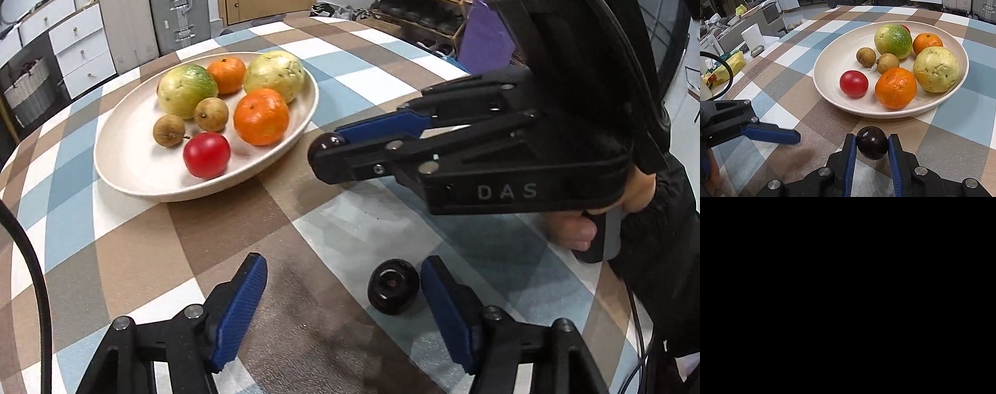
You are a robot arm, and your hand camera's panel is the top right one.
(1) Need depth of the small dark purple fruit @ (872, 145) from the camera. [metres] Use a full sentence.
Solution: The estimated depth of the small dark purple fruit @ (872, 145) from the camera is 0.114 m.
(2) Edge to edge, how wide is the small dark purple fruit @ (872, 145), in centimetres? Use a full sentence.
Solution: Edge to edge, the small dark purple fruit @ (872, 145) spans 2.2 cm.
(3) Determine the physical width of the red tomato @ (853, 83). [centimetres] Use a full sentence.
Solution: In reality, the red tomato @ (853, 83) is 3.3 cm wide.
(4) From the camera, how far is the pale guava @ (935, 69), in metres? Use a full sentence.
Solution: Measured from the camera, the pale guava @ (935, 69) is 0.143 m away.
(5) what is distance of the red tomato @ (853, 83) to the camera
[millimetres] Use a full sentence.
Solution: The camera is separated from the red tomato @ (853, 83) by 174 mm.
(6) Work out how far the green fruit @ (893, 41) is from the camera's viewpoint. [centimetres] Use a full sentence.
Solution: In camera coordinates, the green fruit @ (893, 41) has a depth of 19.3 cm.
